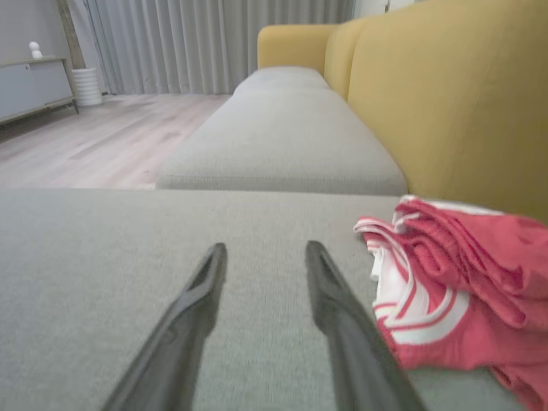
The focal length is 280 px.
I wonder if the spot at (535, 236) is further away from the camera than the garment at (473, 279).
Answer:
yes
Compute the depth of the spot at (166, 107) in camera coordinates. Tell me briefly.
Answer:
About 2.86 m.
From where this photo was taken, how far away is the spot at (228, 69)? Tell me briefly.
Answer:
Depth: 3.39 m.
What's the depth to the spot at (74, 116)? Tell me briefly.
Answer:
2.58 m.
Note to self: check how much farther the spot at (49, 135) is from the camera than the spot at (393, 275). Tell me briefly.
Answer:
1.80 m behind.
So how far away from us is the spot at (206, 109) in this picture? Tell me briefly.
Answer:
2.75 m from the camera.
